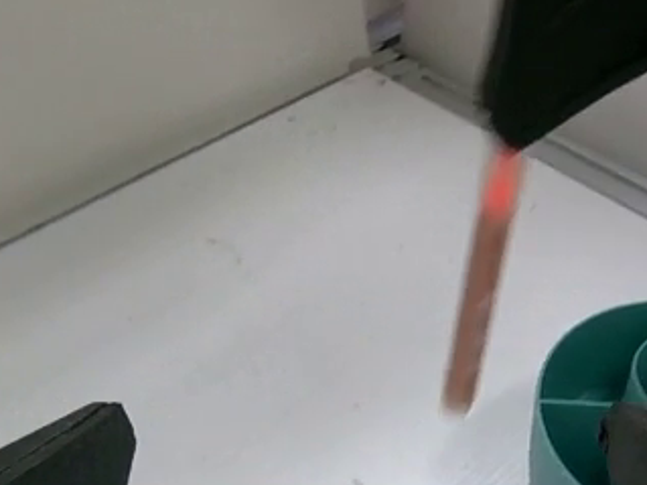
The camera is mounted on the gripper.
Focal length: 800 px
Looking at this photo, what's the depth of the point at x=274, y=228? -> 25.7 inches
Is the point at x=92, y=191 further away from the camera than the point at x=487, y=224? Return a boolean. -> True
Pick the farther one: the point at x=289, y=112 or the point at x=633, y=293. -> The point at x=289, y=112
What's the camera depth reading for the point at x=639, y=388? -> 13.7 inches
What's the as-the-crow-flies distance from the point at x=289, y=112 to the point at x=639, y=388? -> 19.9 inches
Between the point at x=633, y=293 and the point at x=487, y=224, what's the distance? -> 14.4 inches
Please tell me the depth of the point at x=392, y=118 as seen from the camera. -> 29.8 inches
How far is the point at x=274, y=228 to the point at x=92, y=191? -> 7.2 inches
